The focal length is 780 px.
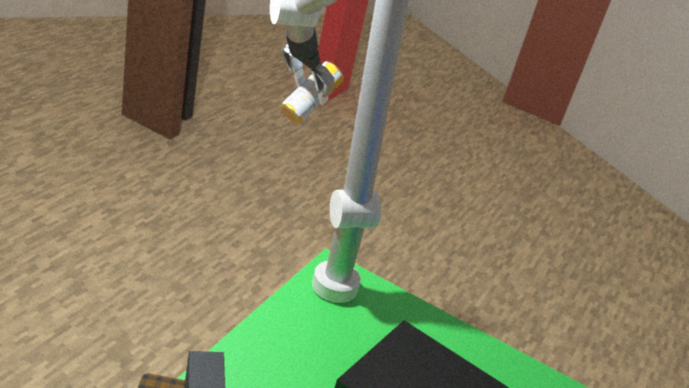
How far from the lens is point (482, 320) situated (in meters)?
2.513

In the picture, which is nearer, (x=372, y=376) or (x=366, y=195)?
(x=372, y=376)

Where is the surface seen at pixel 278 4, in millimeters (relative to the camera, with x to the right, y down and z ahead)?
(-107, -310, 1279)

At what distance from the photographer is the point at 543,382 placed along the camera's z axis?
4.380ft

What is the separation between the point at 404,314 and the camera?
1.408m

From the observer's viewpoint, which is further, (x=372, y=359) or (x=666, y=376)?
(x=666, y=376)

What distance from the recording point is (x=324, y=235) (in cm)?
272.0

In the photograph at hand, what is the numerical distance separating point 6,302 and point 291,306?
115.9 centimetres

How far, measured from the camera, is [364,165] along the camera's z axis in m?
1.273

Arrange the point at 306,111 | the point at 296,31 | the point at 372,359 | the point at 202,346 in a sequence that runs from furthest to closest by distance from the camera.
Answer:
the point at 202,346 > the point at 306,111 > the point at 296,31 > the point at 372,359

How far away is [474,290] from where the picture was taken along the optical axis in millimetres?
2634

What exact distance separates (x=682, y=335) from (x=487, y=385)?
5.567ft

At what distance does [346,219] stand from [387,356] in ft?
0.757

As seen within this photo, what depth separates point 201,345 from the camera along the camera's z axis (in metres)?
2.176

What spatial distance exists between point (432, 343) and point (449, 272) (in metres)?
1.397

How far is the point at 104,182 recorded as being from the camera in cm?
271.1

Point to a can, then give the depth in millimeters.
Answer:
(307, 96), 1532 millimeters

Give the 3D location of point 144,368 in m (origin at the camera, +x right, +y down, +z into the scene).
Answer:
(-0.526, 0.460, 2.067)
